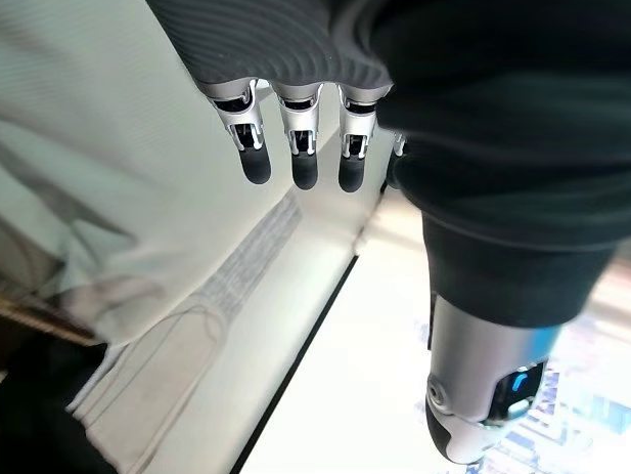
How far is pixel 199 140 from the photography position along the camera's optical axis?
0.34m

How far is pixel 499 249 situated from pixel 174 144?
0.33m

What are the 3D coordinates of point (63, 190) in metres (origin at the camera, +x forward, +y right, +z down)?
(0.339, -0.260, -0.047)

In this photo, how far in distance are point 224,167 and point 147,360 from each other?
0.81m

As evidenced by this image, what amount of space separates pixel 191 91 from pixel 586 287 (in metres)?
0.33

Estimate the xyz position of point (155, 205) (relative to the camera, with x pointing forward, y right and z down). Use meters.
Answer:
(0.361, -0.177, -0.035)

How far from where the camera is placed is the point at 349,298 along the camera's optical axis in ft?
7.55

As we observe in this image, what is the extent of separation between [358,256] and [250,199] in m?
2.10

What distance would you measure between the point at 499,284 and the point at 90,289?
0.54m

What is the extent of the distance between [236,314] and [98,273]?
34.74 inches

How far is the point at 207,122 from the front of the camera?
333mm

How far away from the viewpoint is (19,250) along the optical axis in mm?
393

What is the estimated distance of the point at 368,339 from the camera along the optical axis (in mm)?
2110

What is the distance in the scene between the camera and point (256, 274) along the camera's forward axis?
131.6 centimetres

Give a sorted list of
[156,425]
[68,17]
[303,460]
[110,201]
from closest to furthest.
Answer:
[68,17] < [110,201] < [156,425] < [303,460]

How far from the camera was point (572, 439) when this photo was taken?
1.52 m

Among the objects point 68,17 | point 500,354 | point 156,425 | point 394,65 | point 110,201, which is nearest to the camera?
point 394,65

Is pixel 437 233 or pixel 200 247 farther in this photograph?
pixel 200 247

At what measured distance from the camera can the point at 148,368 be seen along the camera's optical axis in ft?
3.12

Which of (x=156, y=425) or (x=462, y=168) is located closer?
(x=462, y=168)

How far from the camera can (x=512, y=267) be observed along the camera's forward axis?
0.235 ft

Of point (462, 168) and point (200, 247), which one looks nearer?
point (462, 168)

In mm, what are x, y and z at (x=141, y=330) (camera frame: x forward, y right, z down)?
(569, -308, 166)
